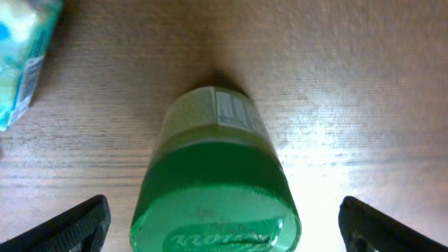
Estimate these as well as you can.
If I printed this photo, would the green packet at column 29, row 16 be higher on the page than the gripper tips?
Yes.
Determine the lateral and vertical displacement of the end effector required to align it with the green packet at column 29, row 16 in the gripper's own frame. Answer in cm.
You'd move 8.2 cm to the left and 7.3 cm up.
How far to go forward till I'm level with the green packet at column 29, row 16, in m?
The green packet at column 29, row 16: 0.034 m.
